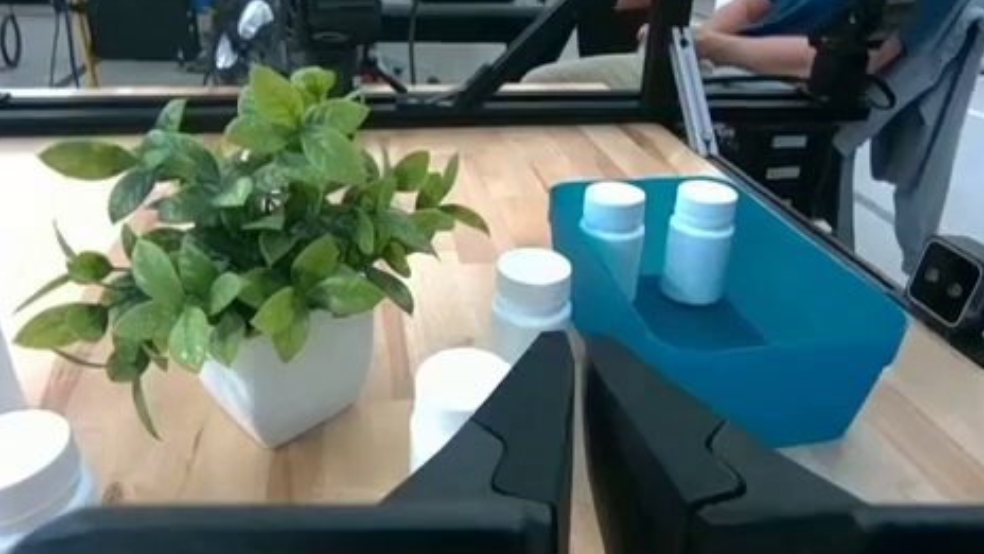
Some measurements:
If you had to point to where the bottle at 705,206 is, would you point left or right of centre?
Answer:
right
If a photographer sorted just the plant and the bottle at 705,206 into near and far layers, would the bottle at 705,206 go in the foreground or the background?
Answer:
the background
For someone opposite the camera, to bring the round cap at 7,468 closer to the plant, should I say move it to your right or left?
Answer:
left
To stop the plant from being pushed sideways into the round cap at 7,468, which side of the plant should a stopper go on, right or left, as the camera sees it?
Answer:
left
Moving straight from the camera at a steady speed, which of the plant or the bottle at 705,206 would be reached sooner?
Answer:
the plant
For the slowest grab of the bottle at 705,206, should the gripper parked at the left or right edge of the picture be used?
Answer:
left
